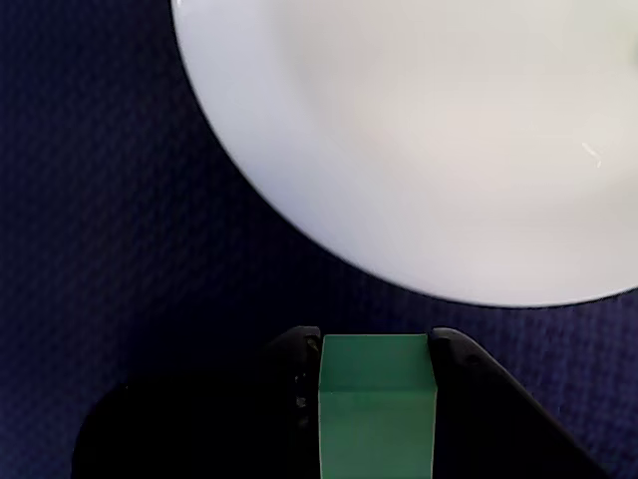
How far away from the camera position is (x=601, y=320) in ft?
0.701

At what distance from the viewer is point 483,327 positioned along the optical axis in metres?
0.220

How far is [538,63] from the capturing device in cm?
19.6
